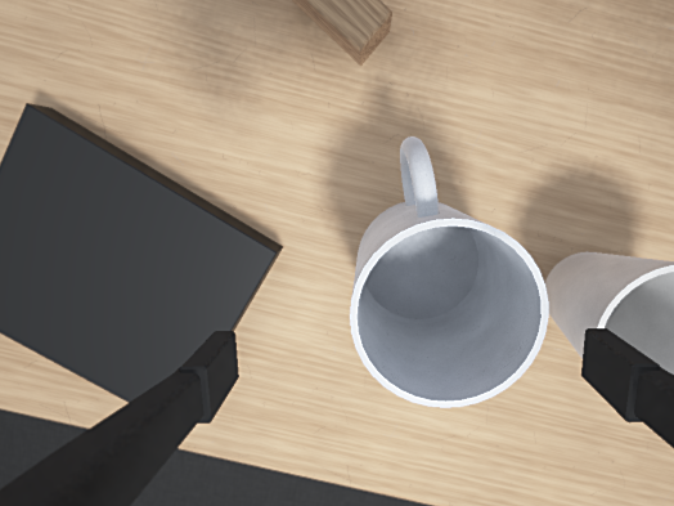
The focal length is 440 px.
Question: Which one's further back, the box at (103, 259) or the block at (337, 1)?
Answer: the box

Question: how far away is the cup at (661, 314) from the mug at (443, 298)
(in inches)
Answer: 5.1 inches

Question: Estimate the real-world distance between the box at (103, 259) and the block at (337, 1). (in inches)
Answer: 8.1 inches

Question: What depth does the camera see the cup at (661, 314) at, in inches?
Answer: 9.9 inches

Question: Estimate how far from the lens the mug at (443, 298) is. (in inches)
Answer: 11.5 inches

